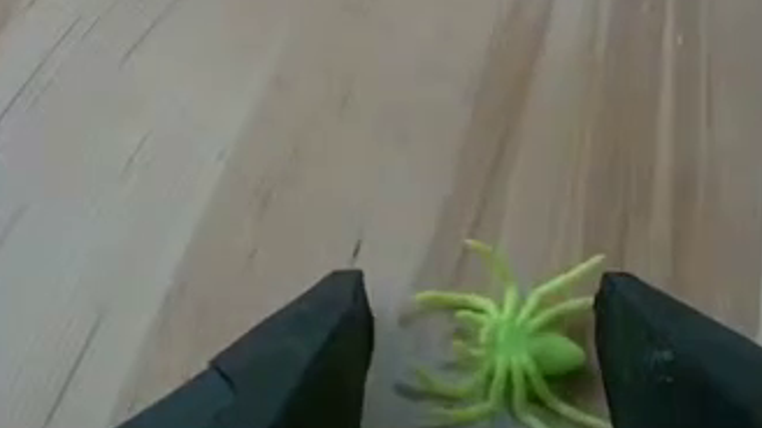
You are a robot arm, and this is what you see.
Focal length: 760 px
To point the jaws dead-on at the yellow-green spider @ (x=505, y=361), how much should they move horizontally and vertically in the end effector's frame?
Right 0.2 cm, down 0.8 cm.

What depth would a depth sensor at the camera report for the yellow-green spider @ (x=505, y=361)?
~11.1 cm.

